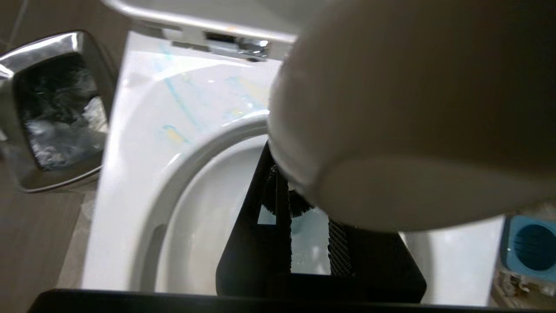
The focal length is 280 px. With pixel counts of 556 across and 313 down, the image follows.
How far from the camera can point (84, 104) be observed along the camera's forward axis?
517 millimetres

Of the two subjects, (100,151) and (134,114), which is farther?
(100,151)

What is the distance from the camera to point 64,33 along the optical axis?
0.409 meters

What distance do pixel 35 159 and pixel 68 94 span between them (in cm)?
14.5

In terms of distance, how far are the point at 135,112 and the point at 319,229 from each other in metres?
0.298

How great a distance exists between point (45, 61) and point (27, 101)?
66mm

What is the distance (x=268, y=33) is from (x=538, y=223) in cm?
58.0

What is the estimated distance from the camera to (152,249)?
0.290m

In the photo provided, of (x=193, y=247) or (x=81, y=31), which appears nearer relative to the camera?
(x=193, y=247)

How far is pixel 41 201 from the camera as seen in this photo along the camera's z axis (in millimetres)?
560

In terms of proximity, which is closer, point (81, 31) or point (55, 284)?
point (81, 31)

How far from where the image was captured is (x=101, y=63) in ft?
1.351

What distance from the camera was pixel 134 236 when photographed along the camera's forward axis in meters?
0.261

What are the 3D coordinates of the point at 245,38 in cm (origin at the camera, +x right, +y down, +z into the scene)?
(-3.1, -10.4, 24.9)

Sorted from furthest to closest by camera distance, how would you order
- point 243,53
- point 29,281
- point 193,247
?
point 29,281 → point 193,247 → point 243,53

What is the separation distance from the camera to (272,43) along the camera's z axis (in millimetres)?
245

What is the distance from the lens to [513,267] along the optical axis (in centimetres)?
48.1

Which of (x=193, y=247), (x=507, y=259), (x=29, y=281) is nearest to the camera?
(x=193, y=247)

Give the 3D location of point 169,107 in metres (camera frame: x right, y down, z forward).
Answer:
(-0.108, -0.046, 0.272)

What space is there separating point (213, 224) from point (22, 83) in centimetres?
35.5

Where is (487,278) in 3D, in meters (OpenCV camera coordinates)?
(0.191, 0.114, 0.254)

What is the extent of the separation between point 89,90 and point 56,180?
205mm

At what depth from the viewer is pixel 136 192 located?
0.266 meters
